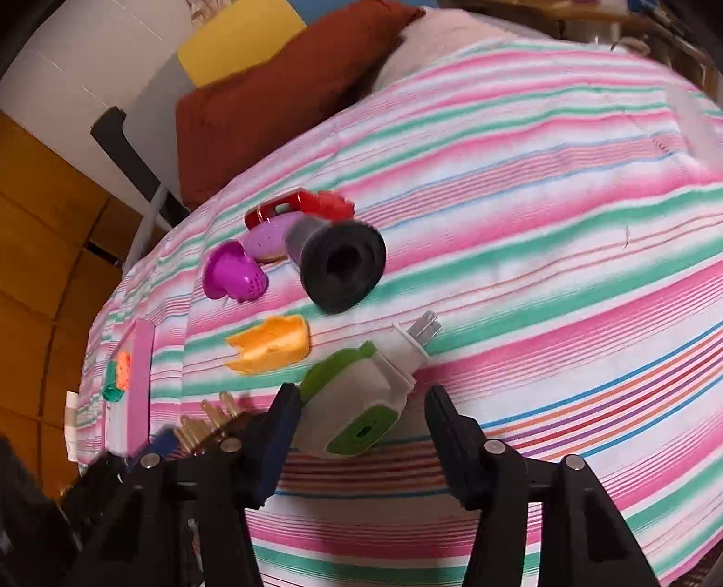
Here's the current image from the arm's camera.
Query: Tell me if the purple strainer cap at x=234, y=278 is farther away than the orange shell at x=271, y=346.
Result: yes
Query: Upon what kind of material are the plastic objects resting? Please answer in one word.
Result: Fabric
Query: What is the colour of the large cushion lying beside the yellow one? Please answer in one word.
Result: Rust
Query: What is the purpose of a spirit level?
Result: A spirit level is used to check whether a surface is perfectly horizontal or vertical.
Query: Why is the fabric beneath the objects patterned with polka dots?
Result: The fabric is patterned with stripes, not polka dots.
